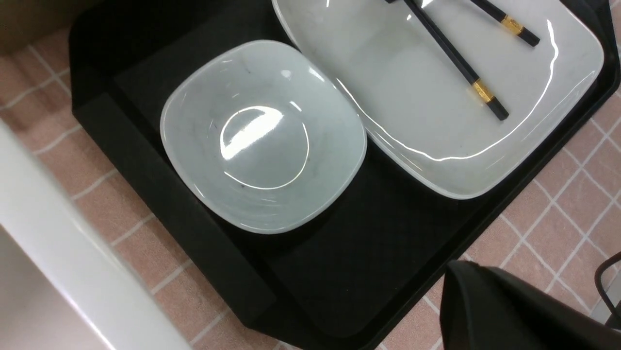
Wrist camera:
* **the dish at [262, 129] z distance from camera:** 322mm
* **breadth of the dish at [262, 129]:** 127mm
